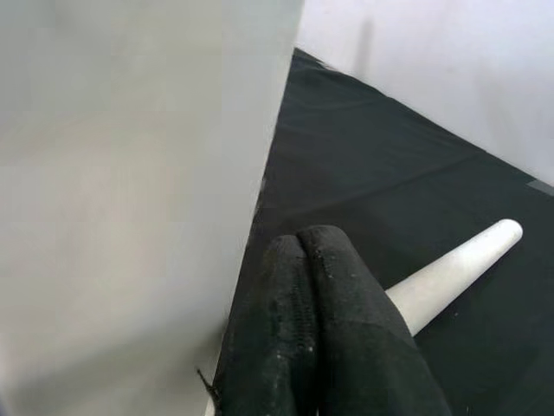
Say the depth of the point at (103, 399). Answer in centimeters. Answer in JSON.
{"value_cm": 7.5}

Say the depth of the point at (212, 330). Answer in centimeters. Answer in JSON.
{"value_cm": 7.9}

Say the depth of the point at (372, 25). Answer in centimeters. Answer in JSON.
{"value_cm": 76.7}

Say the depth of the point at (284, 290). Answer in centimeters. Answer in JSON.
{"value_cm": 6.8}

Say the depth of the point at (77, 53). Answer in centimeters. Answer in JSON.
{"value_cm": 7.4}

